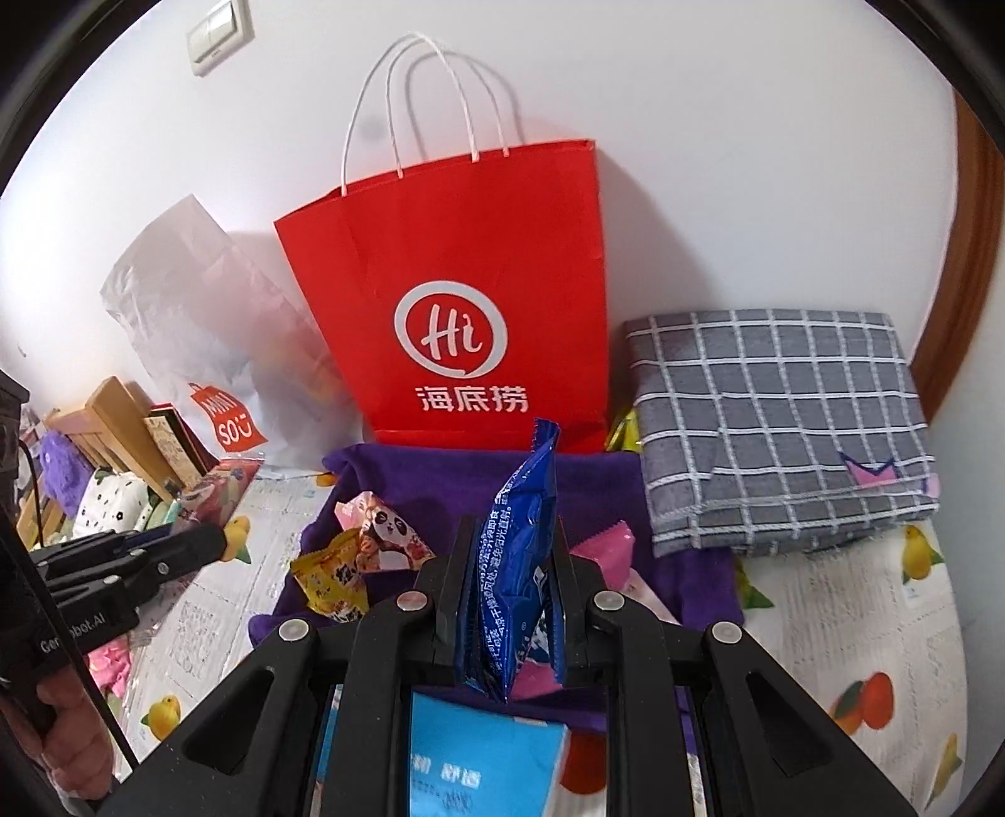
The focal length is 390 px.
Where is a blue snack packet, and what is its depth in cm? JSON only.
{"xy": [507, 582], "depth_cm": 8.6}
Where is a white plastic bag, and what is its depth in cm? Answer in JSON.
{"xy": [245, 367], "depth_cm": 27.7}
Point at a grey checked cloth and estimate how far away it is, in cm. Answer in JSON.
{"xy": [783, 423], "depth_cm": 27.7}
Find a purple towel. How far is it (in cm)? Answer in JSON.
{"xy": [431, 486], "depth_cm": 35.6}
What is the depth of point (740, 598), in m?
0.235
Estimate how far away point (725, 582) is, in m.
0.220
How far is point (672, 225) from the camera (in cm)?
28.8
